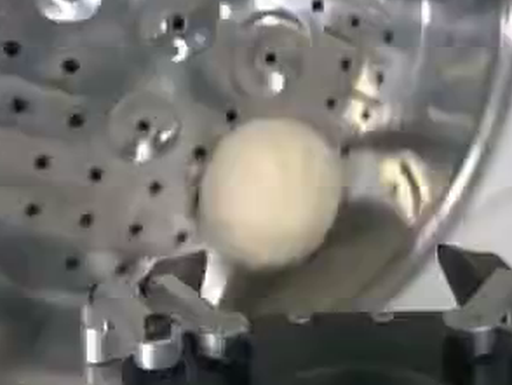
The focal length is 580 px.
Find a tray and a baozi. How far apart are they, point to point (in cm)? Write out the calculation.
Tray: at (51, 58), depth ≈ 24.8 cm
Baozi: at (272, 192), depth ≈ 27.4 cm
Offset across the image ≈ 11.2 cm
Depth offset = 27.4 − 24.8 = 2.6 cm
Total distance = √(offset across the image² + depth offset²) = √(11.2² + 2.6²) = 11.5 cm
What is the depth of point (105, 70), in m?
0.259
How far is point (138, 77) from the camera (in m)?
0.266
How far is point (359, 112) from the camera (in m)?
0.321
